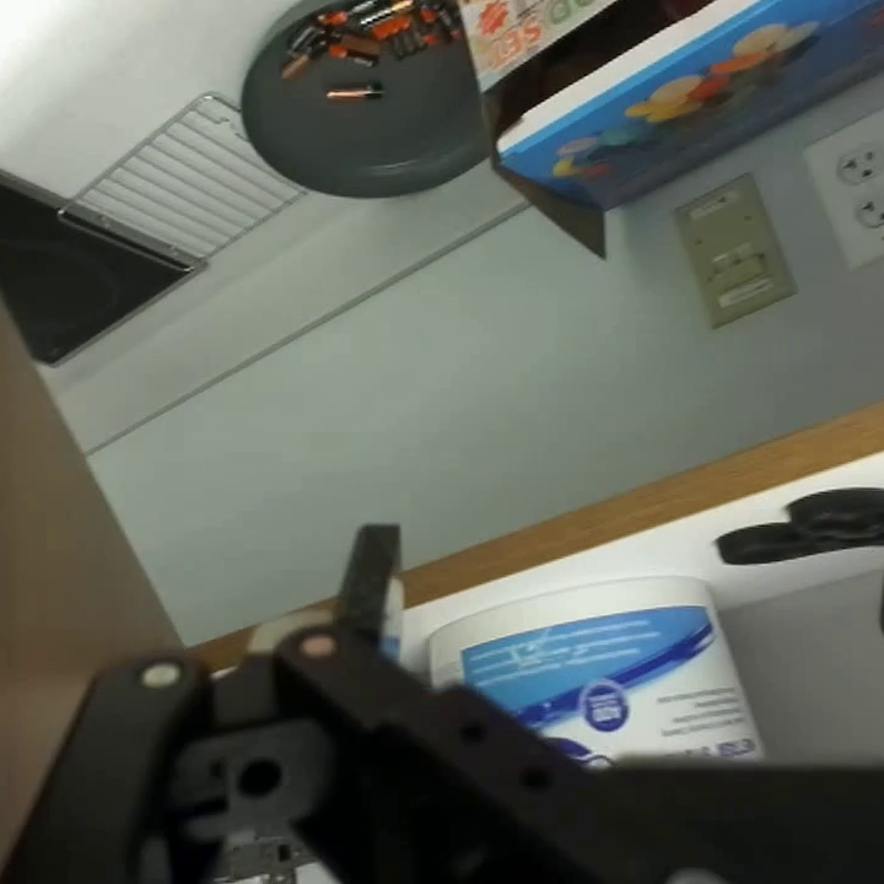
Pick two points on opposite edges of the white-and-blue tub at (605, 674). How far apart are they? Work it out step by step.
Physical size: about 16.2 cm
Opposite edges: (428, 670), (736, 667)
Size in pixels = sqrt((736 - 428)^2 + (670 - 667)^2) = 308 px
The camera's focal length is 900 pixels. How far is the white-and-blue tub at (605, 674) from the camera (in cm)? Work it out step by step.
Distance = focal length * physical size / size in pixels = 900 * 16.2 / 308 = 47.3 cm
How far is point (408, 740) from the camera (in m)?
0.091
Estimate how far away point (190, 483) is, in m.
1.135
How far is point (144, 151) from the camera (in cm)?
90.0
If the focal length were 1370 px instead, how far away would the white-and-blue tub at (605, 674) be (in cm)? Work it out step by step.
Distance = focal length * physical size / size in pixels = 1370 * 16.2 / 308 = 72.1 cm
